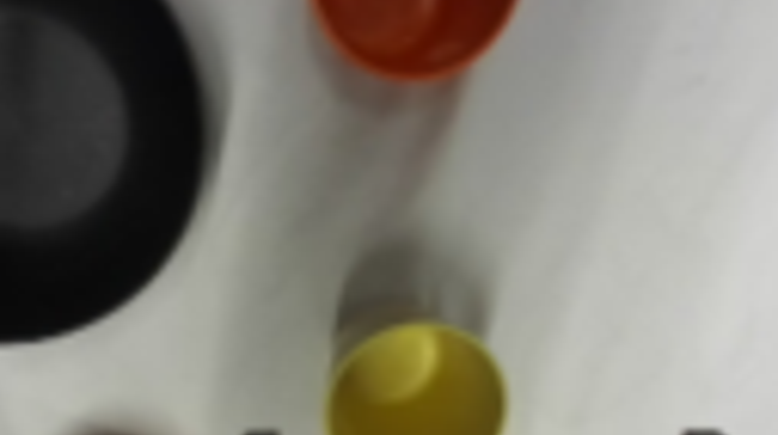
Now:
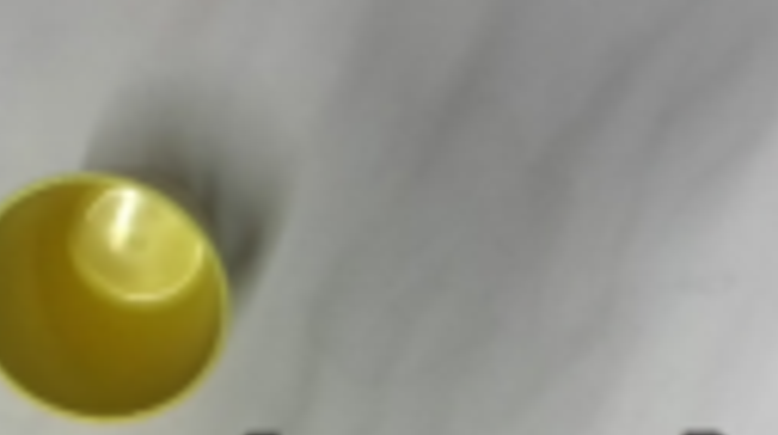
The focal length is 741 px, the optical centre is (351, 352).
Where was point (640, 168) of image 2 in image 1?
[762, 217]
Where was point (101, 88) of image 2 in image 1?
[348, 248]
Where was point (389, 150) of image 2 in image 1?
[566, 246]
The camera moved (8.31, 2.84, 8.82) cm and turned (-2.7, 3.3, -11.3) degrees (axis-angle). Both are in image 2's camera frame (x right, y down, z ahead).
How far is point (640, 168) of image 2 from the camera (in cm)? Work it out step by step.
Same point in image 1: (762, 217)
Lens distortion: small
Without the rotation = (762, 217) rotated by (2.7, -3.3, 11.3) degrees = (732, 263)
Disparity in y = 263 - 168 = 95 px
Pixels from centre = 263 - 352 = -89 px
Depth = (focal length * move down - pixels from centre * move ahead) / disparity = (741 * 2.84 - (-89) * 8.82) / 95 = (2104.44 - (-784.98)) / 95 = 2889.42 / 95 = 30.4 cm
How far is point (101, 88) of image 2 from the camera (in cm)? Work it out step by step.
Same point in image 1: (348, 248)
Lens distortion: small
Without the rotation = (348, 248) rotated by (2.7, -3.3, 11.3) degrees = (329, 209)
Disparity in x = 329 - 101 = 228 px
Pixels from centre = 329 - 351 = -22 px
Depth = (focal length * move right - pixels from centre * move ahead) / disparity = (741 * 8.31 - (-22) * 8.82) / 228 = (6157.71 - (-194.04)) / 228 = 6351.75 / 228 = 27.9 cm
